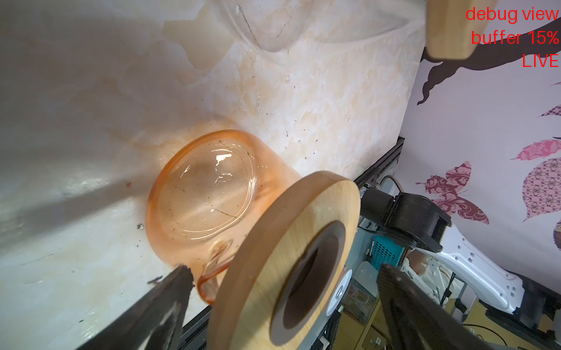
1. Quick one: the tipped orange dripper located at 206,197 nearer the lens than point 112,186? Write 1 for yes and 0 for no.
0
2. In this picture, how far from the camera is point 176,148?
The depth is 12.6 cm.
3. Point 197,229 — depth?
Around 15.4 cm.
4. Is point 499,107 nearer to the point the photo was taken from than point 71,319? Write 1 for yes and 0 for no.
0
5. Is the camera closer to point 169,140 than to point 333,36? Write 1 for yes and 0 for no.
1
